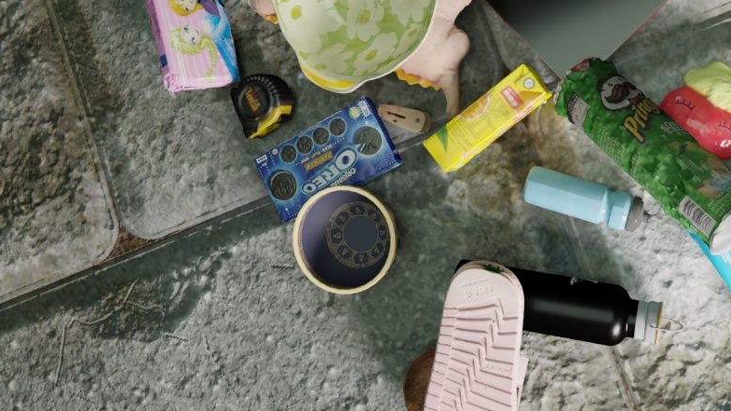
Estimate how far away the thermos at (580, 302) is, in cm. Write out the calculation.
Edge pixels: (524, 296), (675, 322)
Physical size across the view ≈ 15.5 cm
Size in the image = √((675 − 524)² + (322 − 296)²) = 153 px
Focal length ≈ 850 px
Depth = focal length × physical size ÷ size in the image = 850 × 15.5 ÷ 153 = 86.1 cm
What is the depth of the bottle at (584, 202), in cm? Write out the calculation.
Edge pixels: (525, 182), (646, 218)
Physical size across the view ≈ 12.9 cm
Size in the image = √((646 − 525)² + (218 − 182)²) = 126 px
Depth = focal length × physical size ÷ size in the image = 850 × 12.9 ÷ 126 = 87.0 cm
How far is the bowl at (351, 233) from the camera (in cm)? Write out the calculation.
Edge pixels: (345, 185), (345, 294)
Physical size across the view ≈ 11.6 cm
Size in the image = 294 − 185 = 109 px
Depth = focal length × physical size ÷ size in the image = 850 × 11.6 ÷ 109 = 90.5 cm
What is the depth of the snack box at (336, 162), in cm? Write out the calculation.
Edge pixels: (266, 188), (386, 127)
Physical size across the view ≈ 14.9 cm
Size in the image = √((386 − 266)² + (188 − 127)²) = 135 px
Depth = focal length × physical size ÷ size in the image = 850 × 14.9 ÷ 135 = 93.8 cm
